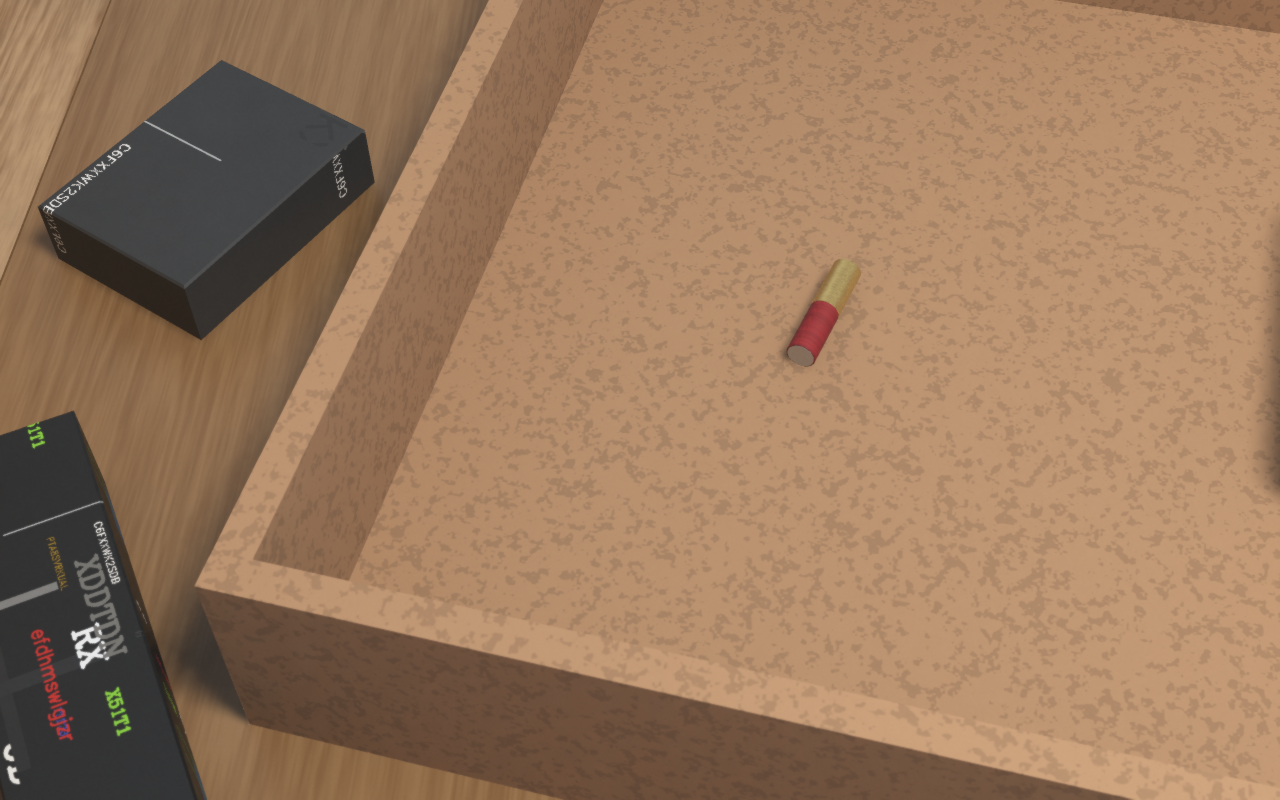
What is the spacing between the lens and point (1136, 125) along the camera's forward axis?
0.67m

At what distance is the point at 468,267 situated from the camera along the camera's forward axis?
0.60 meters

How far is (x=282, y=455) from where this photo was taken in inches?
19.04

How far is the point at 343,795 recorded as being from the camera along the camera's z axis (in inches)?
19.71

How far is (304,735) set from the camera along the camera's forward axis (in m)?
0.51

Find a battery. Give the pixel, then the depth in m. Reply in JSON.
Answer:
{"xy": [823, 312], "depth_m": 0.595}

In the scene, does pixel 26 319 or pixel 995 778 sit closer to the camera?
pixel 995 778

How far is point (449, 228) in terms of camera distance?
0.57 metres

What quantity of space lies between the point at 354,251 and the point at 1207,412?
30.3 cm

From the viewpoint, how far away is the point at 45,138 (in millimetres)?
1687

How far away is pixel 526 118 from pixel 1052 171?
197 mm

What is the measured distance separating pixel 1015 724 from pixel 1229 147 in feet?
0.87

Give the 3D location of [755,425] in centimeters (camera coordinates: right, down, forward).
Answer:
(3.8, 0.8, 57.8)

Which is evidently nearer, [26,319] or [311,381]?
[311,381]

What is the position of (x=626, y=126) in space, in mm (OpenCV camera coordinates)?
(-5, -105, 671)

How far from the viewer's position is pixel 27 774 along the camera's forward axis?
0.46 meters

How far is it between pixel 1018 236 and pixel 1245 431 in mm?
109
